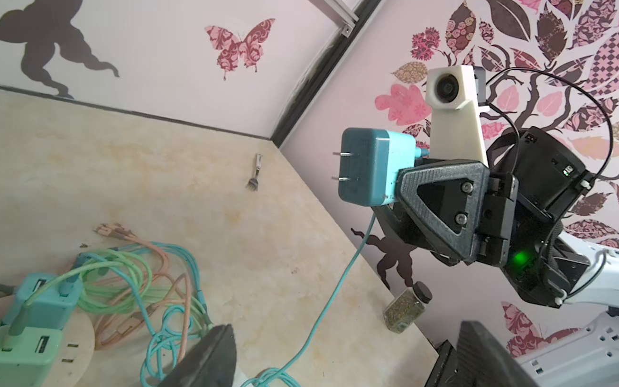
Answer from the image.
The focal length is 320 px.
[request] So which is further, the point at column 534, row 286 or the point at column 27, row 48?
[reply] point at column 27, row 48
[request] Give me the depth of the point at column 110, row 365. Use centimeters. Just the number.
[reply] 35.9
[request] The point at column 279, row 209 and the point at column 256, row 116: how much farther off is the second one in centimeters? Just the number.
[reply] 21.9
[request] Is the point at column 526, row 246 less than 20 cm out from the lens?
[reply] No
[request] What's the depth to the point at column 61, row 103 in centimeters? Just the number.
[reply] 57.4
